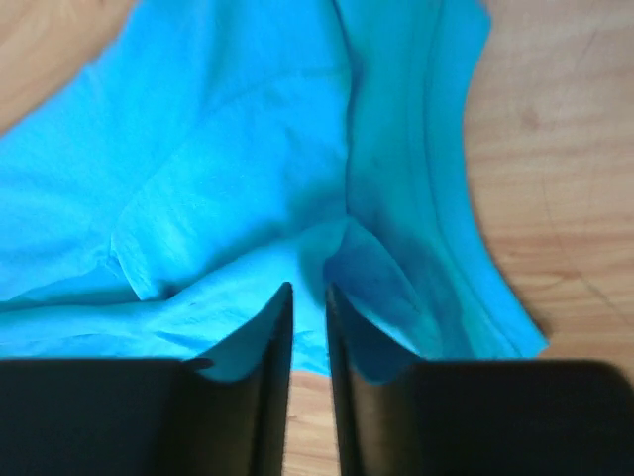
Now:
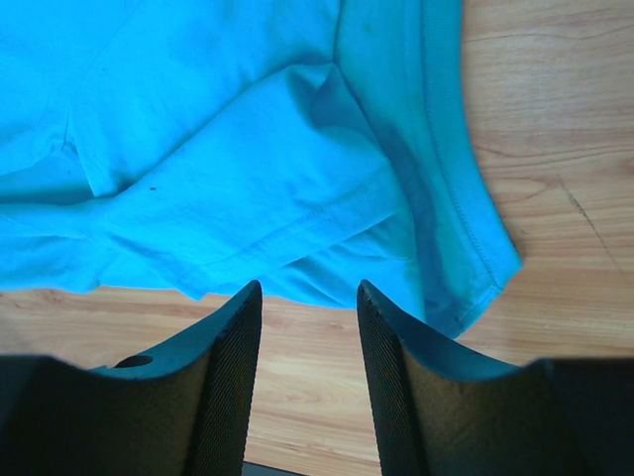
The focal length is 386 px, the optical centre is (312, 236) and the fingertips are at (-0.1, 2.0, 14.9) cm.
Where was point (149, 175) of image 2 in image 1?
[192, 286]
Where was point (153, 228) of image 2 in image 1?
[199, 326]
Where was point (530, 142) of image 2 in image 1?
[544, 244]
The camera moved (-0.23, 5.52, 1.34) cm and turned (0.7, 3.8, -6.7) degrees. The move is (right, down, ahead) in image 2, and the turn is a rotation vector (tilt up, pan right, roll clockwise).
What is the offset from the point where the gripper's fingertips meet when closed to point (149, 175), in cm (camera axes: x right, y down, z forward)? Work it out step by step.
In image 1: (192, 286)
Lens distortion: small
With the camera's turn undone = (192, 286) rotated by (-0.7, -3.8, 6.7) degrees = (158, 276)
Shift in y = 276 − 175 = 101 px
Pixels from centre = 276 − 236 = 40 px
Depth = (focal length × move down − pixels from centre × move ahead) / shift = (386 × 5.52 − 40 × 1.34) / 101 = (2130.72 − 53.6) / 101 = 2077.12 / 101 = 20.6 cm
Right of the camera = (x − centre x) × depth / focal length = (149 − 312) × 20.6 / 386 = -8.7 cm
Down from the camera = (y − centre y) × depth / focal length = (175 − 236) × 20.6 / 386 = -3.3 cm
From the fingertips = (right, down, depth) − fingertips = (-8.7, -3.3, 20.6) − (-0.1, 2.0, 14.9) = (-8.6, -5.3, 5.7) cm
Is that point where the fingertips would close? no
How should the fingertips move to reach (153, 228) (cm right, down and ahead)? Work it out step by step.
In image 1: (199, 326)
Lens distortion: small
With the camera's turn undone = (199, 326) rotated by (-0.7, -3.8, 6.7) degrees = (160, 317)
Shift in y = 317 − 228 = 89 px
Pixels from centre = 317 − 236 = 81 px
Depth = (focal length × move down − pixels from centre × move ahead) / shift = (386 × 5.52 − 81 × 1.34) / 89 = (2130.72 − 108.54) / 89 = 2022.18 / 89 = 22.7 cm
Right of the camera ≈ -9.5 cm
Down from the camera ≈ -0.5 cm
From the fingertips = (right, down, depth) − fingertips = (-9.5, -0.5, 22.7) − (-0.1, 2.0, 14.9) = (-9.4, -2.5, 7.8) cm
Is that point where the fingertips would close? no
